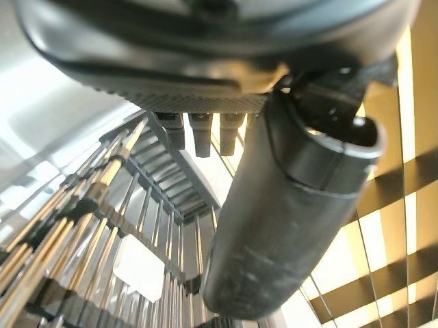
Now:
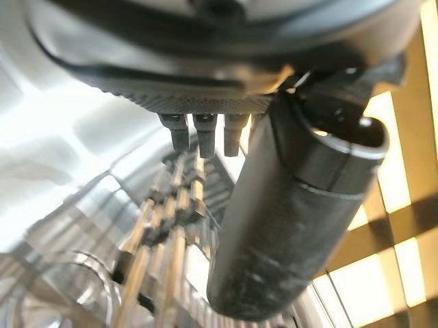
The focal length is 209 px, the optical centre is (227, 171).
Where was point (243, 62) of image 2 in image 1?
on the gripper
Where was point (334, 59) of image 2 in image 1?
on the gripper
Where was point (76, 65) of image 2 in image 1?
on the gripper
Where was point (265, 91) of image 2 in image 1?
on the gripper
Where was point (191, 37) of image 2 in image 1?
on the gripper
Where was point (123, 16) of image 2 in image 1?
on the gripper
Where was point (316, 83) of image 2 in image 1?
on the gripper
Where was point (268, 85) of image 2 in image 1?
on the gripper
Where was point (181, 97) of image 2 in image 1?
on the gripper
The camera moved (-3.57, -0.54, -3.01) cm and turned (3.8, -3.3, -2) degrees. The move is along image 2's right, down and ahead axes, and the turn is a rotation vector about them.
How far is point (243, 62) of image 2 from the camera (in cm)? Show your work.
Same point in image 1: it moves with the camera, so can't triangulate
Estimated depth ≈ 4.9 cm
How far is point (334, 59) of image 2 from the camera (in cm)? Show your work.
Same point in image 1: it moves with the camera, so can't triangulate
Estimated depth ≈ 4.8 cm
